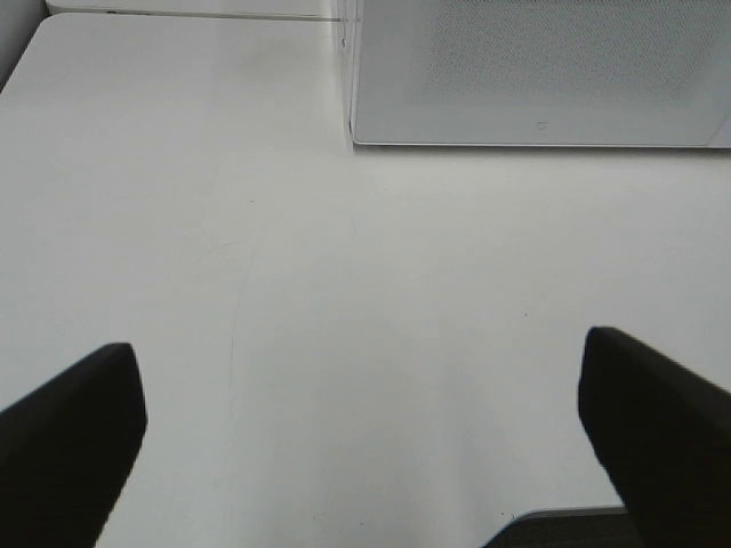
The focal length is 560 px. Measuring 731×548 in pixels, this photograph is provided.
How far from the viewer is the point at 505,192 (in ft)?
1.732

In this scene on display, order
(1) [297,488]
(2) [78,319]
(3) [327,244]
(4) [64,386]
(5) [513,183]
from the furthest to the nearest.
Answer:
(5) [513,183], (3) [327,244], (2) [78,319], (1) [297,488], (4) [64,386]

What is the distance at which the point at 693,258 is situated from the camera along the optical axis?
19.13 inches

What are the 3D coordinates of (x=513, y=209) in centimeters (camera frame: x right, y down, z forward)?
(13.6, -3.6, 51.3)

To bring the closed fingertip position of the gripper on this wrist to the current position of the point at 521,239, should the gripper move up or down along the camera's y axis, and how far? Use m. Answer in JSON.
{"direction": "up", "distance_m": 0.040}

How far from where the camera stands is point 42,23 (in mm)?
697

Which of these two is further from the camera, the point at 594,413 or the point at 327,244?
the point at 327,244

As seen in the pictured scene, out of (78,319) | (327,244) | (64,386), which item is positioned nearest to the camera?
(64,386)

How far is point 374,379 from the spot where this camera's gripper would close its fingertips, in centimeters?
27.9

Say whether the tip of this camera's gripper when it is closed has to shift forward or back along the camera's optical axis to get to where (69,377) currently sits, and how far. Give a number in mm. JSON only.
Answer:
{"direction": "back", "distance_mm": 21}

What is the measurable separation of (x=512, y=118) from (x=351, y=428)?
32.9 cm

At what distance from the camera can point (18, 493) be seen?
8.0 cm

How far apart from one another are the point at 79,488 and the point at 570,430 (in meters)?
0.347

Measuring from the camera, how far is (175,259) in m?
0.452

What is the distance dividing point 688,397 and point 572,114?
19.47 inches

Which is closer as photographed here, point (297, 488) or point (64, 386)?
point (64, 386)

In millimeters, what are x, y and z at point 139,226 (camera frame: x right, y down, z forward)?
(-187, -19, 474)

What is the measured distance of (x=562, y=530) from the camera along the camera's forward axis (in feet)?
1.111

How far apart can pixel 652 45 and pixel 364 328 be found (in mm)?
345

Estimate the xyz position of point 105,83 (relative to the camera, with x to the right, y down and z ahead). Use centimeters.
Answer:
(-27.7, -17.8, 61.2)

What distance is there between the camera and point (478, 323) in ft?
1.410

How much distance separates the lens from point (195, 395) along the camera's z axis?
377 millimetres

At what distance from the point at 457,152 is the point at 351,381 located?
0.904 feet

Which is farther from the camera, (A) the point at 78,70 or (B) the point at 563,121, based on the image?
(A) the point at 78,70

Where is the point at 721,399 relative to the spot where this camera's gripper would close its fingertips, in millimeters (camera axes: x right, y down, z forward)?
(56, -8, -32)

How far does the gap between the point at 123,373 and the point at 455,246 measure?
38.5cm

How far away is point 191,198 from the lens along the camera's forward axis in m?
0.501
